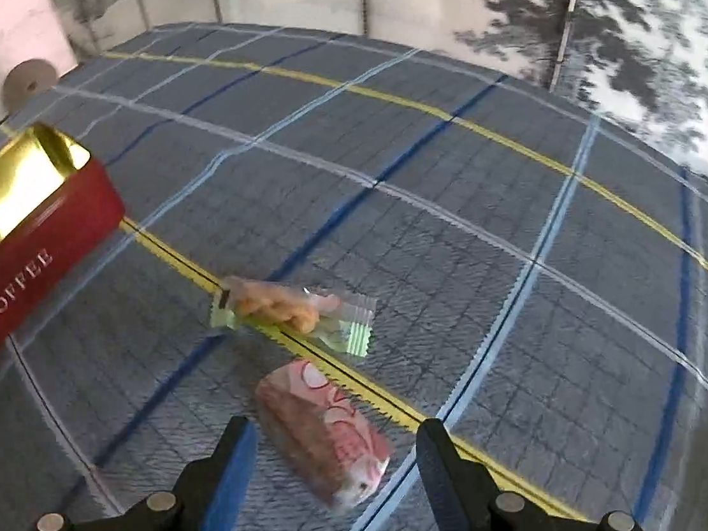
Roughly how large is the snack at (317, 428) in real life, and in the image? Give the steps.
True size ≈ 5.2 cm
Edges: (270, 373), (372, 493)
Size in pixels = √((372 - 270)² + (493 - 373)²) = 157 px
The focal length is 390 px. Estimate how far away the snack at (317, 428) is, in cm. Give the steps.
Depth = focal length · true size / size in pixels = 390 · 5.2 / 157 = 12.9 cm
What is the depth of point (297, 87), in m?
0.308
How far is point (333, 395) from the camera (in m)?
0.128
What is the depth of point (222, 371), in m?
0.167
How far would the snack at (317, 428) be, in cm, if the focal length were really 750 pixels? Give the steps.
Depth = focal length · true size / size in pixels = 750 · 5.2 / 157 = 24.8 cm
